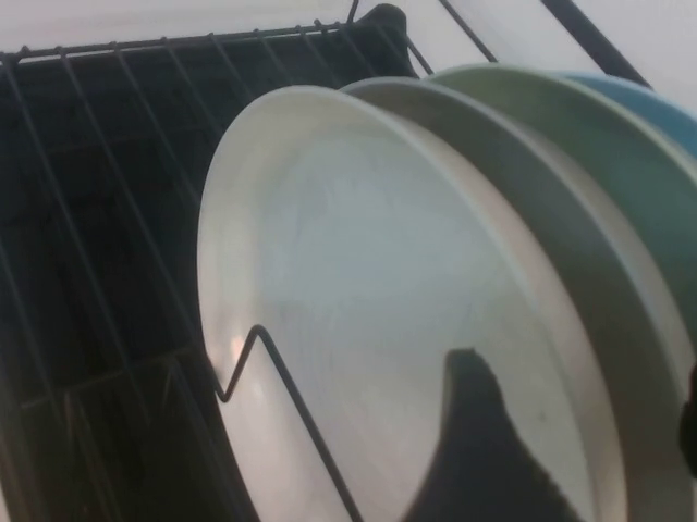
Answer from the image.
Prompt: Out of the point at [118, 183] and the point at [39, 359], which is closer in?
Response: The point at [39, 359].

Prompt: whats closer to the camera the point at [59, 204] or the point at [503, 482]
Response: The point at [503, 482].

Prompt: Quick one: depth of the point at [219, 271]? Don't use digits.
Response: Two hundred fifty-six millimetres.

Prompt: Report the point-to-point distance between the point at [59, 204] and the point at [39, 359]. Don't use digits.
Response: Eighty-three millimetres.

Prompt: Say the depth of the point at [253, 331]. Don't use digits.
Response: Two hundred fifty-nine millimetres.

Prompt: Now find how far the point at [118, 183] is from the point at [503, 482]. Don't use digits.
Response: Three hundred two millimetres.

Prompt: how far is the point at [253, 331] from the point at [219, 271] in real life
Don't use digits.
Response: Twenty-seven millimetres.

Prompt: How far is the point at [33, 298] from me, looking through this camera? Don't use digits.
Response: Two hundred ninety-two millimetres.

